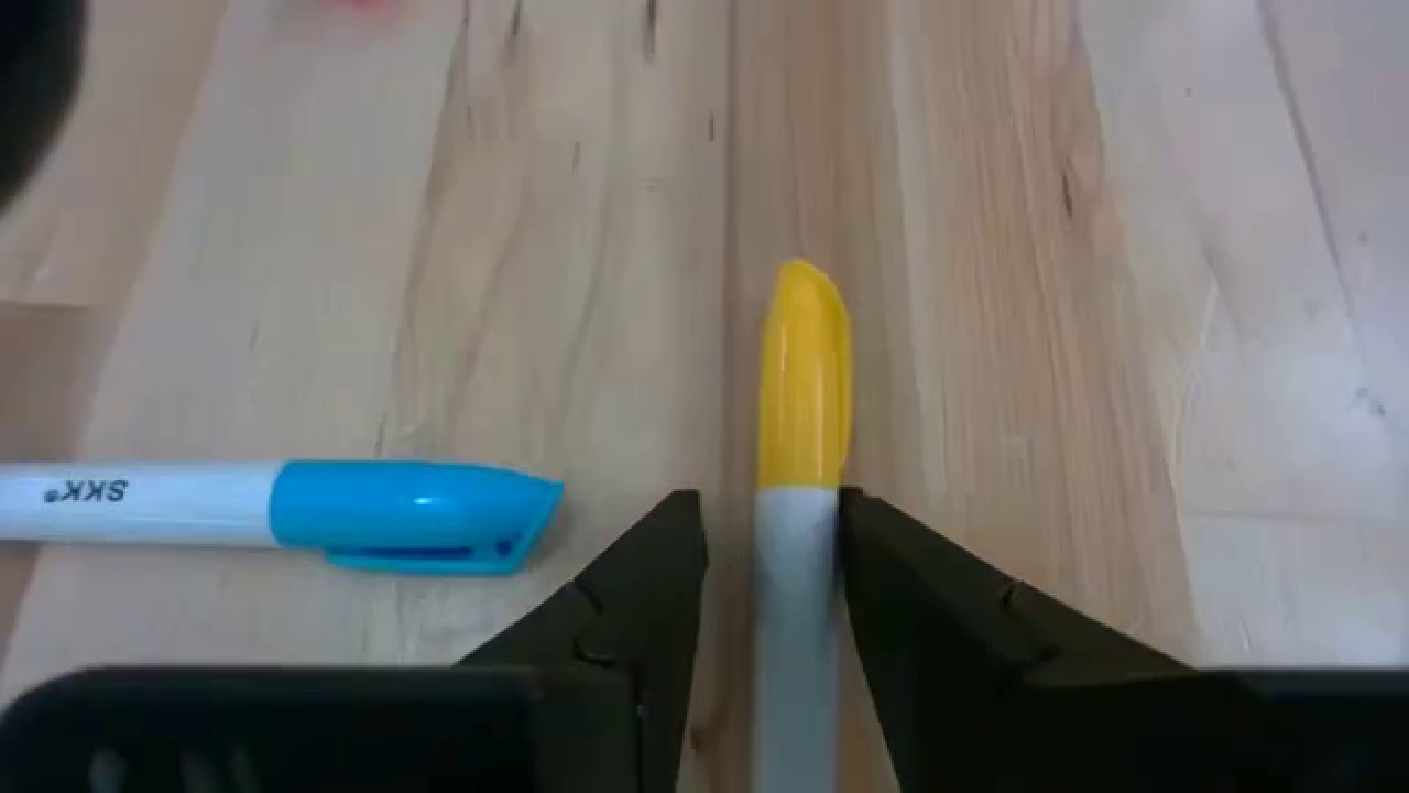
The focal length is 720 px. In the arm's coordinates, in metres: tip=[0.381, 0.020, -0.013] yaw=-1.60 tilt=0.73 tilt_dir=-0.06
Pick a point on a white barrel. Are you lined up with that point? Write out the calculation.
White barrel: at (798, 595)
Where the gripper would land, going straight down: (775, 527)
Gap right in the image ~ 0.001 m
Gap up in the image ~ -0.011 m
Image right, in the arm's axes = (cos(yaw), sin(yaw)) = (cos(-1.60), sin(-1.60)) = (-0.029, -1.000)
Image up, in the arm's axes = (-sin(yaw), cos(yaw)) = (1.000, -0.029)
Move = gap right * image right + gap up * image up = 0.001 * (-0.029, -1.000) + (-0.011) * (1.000, -0.029) = (-0.011, -0.001) m
New position = tip + move = (0.381, 0.020) + (-0.011, -0.001) = (0.370, 0.019) m
Length of the move = sqrt((-0.011)**2 + (-0.001)**2) = 0.011 m
Lined up (within 0.02 m)? 0.011 < 0.02, so yes
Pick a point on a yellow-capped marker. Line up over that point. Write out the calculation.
Yellow-capped marker: at (804, 377)
Where the gripper would land, going straight down: (775, 527)
Gap right in the image ~ 0.003 m
Gap up in the image ~ 0.020 m
Image right, in the arm's axes = (cos(yaw), sin(yaw)) = (cos(-1.60), sin(-1.60)) = (-0.029, -1.000)
Image up, in the arm's axes = (-sin(yaw), cos(yaw)) = (1.000, -0.029)
Move = gap right * image right + gap up * image up = 0.003 * (-0.029, -1.000) + 0.020 * (1.000, -0.029) = (0.020, -0.004) m
New position = tip + move = (0.381, 0.020) + (0.020, -0.004) = (0.401, 0.016) m
Length of the move = sqrt(0.020**2 + (-0.004)**2) = 0.02040 m
Already lined up (within 0.02 m)? 0.02040 >= 0.02, so no
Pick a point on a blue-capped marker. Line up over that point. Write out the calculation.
Blue-capped marker: at (408, 507)
Where the gripper would land, going straight down: (775, 527)
Gap right in the image ~ -0.052 m
Gap up in the image ~ -0.001 m
Image right, in the arm's axes = (cos(yaw), sin(yaw)) = (cos(-1.60), sin(-1.60)) = (-0.029, -1.000)
Image up, in the arm's axes = (-sin(yaw), cos(yaw)) = (1.000, -0.029)
Move = gap right * image right + gap up * image up = -0.052 * (-0.029, -1.000) + (-0.001) * (1.000, -0.029) = (0.001, 0.052) m
New position = tip + move = (0.381, 0.020) + (0.001, 0.052) = (0.382, 0.072) m
Length of the move = sqrt(0.001**2 + 0.052**2) = 0.052 m
Already lined up (within 0.02 m)? 0.052 >= 0.02, so no
